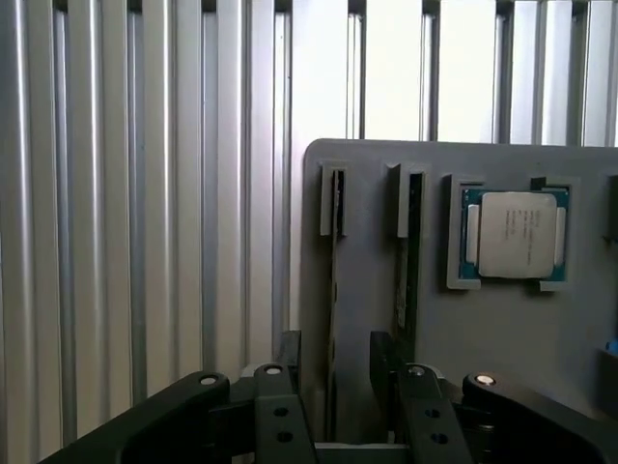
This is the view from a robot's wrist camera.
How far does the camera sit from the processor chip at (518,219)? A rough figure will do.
Roughly 19 centimeters.
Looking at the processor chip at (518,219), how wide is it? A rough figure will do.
Somewhere near 4 centimeters.
